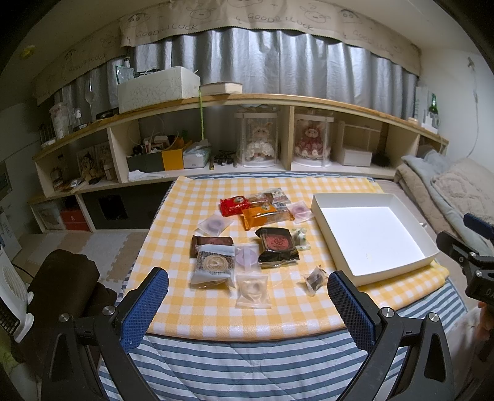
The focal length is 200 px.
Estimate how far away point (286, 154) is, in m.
0.702
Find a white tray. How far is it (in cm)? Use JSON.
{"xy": [374, 238], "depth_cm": 45.1}
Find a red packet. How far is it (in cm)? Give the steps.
Position in the image: (230, 206)
Edges: (220, 208), (250, 203)
Size in the image = √((250 − 220)² + (208 − 203)²) = 30 px
Actual size ≈ 8.2 cm
Depth = focal length × actual size / size in the image = 200 × 8.2 / 30 = 54.7 cm
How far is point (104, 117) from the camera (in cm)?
59.7
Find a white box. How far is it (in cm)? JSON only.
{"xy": [175, 82], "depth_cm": 51.9}
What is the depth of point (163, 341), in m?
0.255
